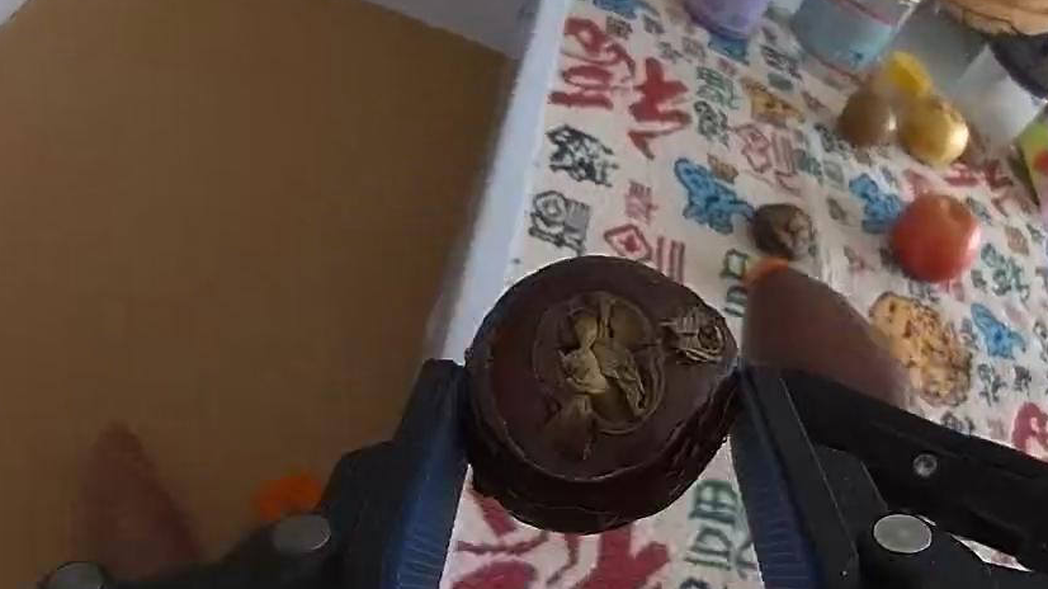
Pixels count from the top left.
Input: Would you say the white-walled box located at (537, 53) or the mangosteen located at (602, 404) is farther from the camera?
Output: the white-walled box
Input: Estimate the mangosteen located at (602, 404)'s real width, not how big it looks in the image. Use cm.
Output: approximately 4.0 cm
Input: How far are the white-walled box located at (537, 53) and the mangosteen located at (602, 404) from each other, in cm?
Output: approximately 27.3 cm
